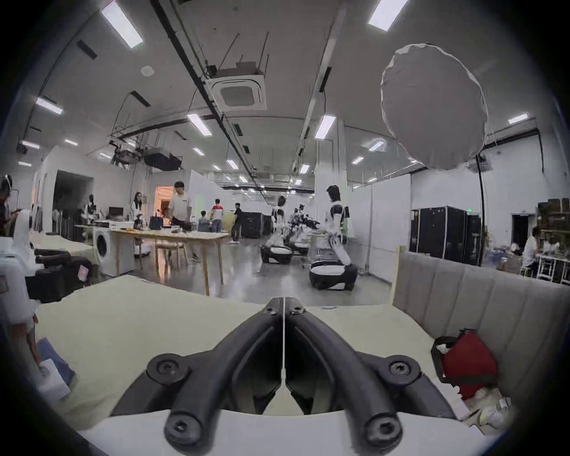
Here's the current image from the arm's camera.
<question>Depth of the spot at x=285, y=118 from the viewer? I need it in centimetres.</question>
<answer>560.1 cm.</answer>
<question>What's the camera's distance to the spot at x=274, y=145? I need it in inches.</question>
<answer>306.3 in.</answer>
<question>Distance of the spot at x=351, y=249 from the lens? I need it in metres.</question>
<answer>3.712 m.</answer>
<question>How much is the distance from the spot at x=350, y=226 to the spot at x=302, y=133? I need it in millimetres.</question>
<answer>3975 mm.</answer>
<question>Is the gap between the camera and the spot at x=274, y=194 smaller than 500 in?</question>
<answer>Yes.</answer>
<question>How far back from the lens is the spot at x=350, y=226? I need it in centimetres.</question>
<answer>340.1 cm.</answer>
